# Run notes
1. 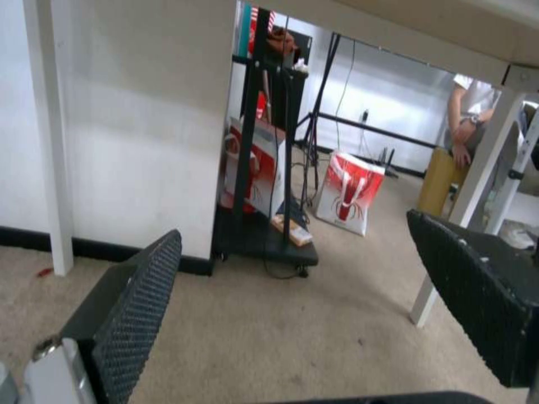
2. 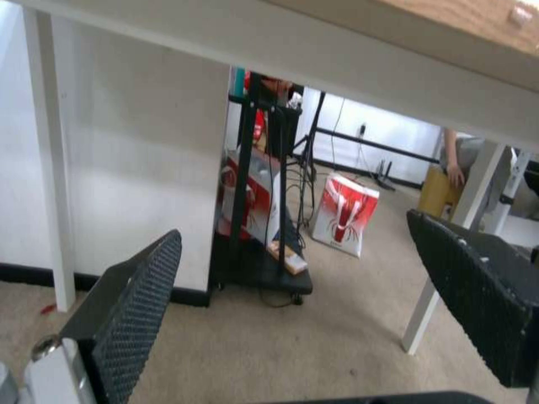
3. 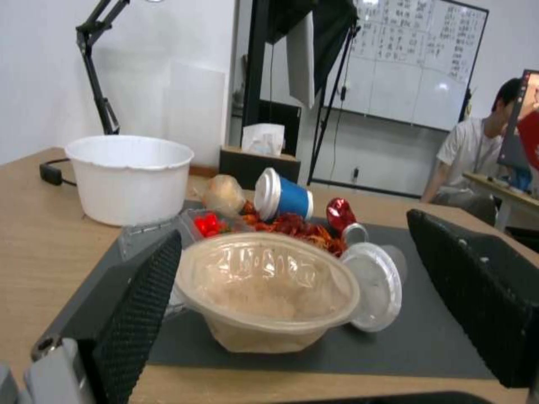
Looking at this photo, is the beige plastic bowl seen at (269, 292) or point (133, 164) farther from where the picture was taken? point (133, 164)
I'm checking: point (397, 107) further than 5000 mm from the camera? no
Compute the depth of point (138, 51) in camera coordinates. 711 mm
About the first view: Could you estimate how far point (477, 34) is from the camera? 556 mm
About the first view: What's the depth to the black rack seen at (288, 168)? 988 mm
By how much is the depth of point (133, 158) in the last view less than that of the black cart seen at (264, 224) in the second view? 530 mm
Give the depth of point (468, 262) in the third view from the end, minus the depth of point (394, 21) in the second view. -94 mm
